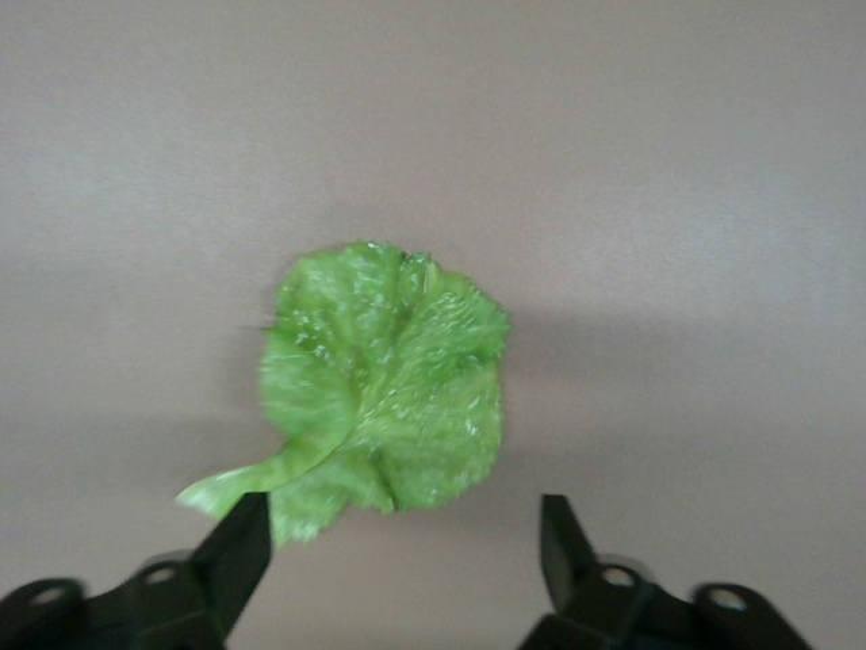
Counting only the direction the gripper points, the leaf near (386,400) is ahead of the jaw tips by 3 inches.
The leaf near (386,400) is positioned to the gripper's left.
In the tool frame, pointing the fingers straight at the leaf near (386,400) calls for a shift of 1 inch to the left and 1 inch up.
